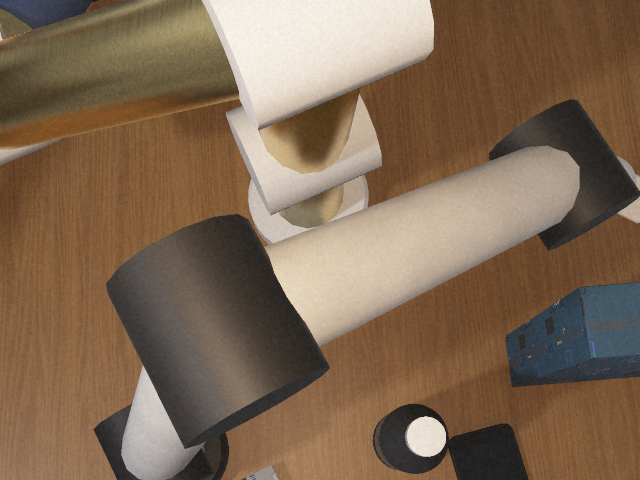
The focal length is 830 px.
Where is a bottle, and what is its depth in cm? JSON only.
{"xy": [411, 439], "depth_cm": 63.8}
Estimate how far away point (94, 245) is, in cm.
91.8
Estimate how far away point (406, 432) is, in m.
0.647
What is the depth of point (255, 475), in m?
0.838
